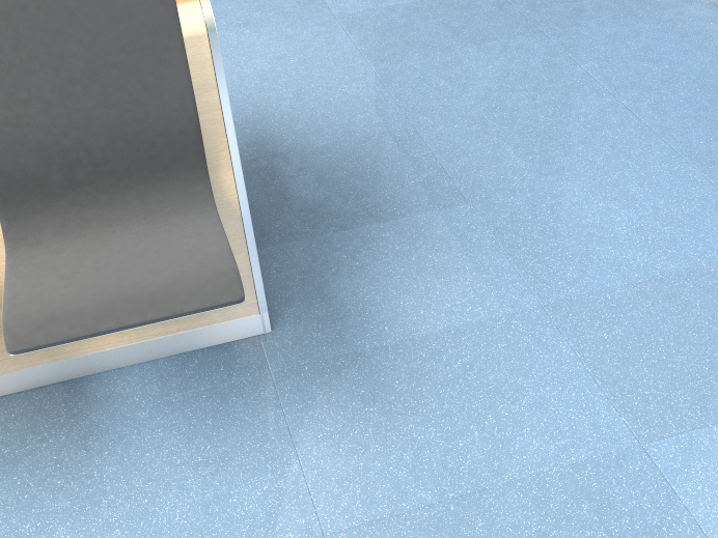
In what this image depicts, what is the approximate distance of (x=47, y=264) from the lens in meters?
2.03

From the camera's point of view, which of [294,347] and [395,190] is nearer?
[294,347]

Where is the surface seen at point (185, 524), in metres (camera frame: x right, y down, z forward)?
(-0.37, 0.54, 1.96)

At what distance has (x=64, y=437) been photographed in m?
2.16

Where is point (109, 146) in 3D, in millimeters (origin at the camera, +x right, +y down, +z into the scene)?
(-573, -281, 2091)

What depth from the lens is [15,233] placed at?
83.0 inches

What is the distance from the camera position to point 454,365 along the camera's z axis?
7.52 ft

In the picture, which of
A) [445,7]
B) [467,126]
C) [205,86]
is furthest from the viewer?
[445,7]

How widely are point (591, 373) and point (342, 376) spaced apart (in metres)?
0.60

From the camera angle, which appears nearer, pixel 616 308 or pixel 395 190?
pixel 616 308

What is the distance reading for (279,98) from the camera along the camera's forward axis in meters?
3.36

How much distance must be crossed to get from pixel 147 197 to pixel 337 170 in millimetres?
929

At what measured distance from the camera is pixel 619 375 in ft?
7.37

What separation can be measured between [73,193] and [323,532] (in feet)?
3.13

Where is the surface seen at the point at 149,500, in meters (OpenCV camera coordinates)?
(-0.45, 0.50, 2.01)

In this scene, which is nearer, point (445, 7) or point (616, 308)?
point (616, 308)

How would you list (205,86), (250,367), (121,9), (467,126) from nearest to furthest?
(121,9) < (205,86) < (250,367) < (467,126)

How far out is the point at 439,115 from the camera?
3.22 metres

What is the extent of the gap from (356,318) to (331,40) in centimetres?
166

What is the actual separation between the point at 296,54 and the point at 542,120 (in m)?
1.05

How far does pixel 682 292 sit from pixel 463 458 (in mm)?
823

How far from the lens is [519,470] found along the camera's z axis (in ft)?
6.70

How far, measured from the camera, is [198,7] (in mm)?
2135
